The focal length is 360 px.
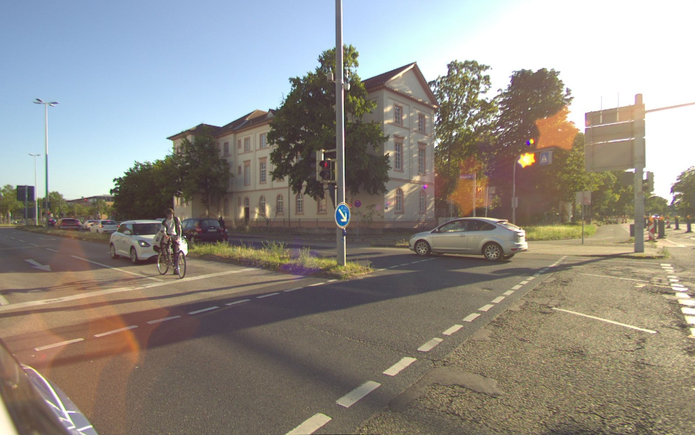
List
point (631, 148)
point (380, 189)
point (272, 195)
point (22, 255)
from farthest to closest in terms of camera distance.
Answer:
point (272, 195) → point (380, 189) → point (22, 255) → point (631, 148)

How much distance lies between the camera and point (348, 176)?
30.5m

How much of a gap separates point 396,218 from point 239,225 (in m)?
17.9

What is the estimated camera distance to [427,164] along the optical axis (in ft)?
122

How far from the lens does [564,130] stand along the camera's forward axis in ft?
114

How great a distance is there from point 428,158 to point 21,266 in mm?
32532

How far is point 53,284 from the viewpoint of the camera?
28.8ft

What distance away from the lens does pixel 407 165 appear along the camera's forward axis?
34.5 meters

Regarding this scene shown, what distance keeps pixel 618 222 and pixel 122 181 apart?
90.6 m

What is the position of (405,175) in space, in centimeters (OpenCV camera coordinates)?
(602, -376, 3419)

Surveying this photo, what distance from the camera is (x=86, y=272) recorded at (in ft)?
35.3

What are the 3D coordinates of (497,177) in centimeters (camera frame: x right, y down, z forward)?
(1613, -386, 3744)

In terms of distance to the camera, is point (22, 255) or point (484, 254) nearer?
point (484, 254)

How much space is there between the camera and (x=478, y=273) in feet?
30.3

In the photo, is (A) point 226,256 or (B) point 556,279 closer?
(B) point 556,279

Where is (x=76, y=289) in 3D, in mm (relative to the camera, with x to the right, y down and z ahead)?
(-5954, 1579, 8086)

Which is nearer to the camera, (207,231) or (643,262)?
(643,262)

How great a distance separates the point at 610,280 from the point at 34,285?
526 inches

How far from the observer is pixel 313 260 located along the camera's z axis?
1070 cm

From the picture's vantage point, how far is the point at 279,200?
139ft

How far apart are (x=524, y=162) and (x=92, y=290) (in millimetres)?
37920

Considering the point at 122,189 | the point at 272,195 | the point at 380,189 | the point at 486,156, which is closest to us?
the point at 380,189

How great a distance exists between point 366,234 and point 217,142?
101 ft
